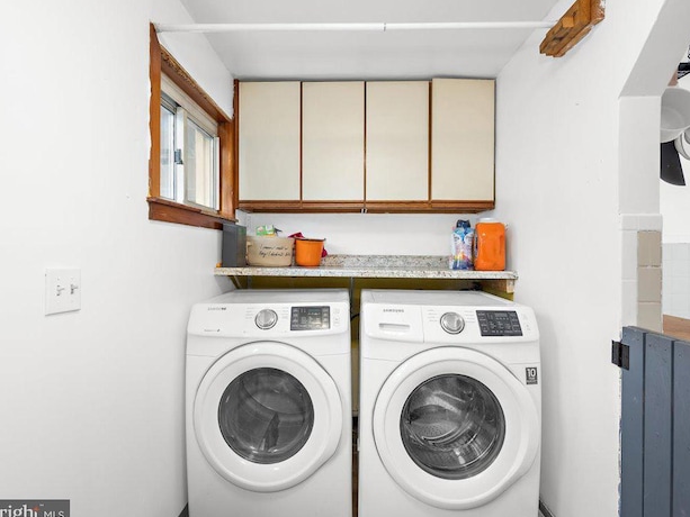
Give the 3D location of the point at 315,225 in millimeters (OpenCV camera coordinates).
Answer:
(-210, -238, 2594)

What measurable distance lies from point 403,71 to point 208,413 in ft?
7.01

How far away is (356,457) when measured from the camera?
213 cm

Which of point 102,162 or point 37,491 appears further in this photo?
point 102,162

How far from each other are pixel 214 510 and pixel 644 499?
5.17ft

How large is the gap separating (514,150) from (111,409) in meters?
2.18

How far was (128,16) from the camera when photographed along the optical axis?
4.05 feet

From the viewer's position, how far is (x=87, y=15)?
1032 millimetres

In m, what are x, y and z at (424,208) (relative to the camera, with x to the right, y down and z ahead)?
(0.52, -0.32, 2.35)

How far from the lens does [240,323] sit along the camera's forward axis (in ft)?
5.18

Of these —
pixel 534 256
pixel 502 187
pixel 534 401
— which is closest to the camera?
pixel 534 401

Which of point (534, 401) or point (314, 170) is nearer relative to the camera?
point (534, 401)

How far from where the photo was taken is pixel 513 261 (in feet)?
6.80

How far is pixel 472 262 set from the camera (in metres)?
2.18

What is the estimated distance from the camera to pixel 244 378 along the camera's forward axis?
62.8 inches

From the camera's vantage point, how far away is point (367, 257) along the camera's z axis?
2572mm

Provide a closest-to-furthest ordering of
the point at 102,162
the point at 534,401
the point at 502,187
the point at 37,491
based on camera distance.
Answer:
the point at 37,491 → the point at 102,162 → the point at 534,401 → the point at 502,187

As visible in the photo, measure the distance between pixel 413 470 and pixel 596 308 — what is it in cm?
94

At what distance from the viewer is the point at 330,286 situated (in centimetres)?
250

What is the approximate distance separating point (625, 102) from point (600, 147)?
0.52 ft

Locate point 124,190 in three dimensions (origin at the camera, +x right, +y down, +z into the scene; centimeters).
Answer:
(-74, -23, 121)

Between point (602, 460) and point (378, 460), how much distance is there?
32.1 inches

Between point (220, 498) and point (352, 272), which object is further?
point (352, 272)
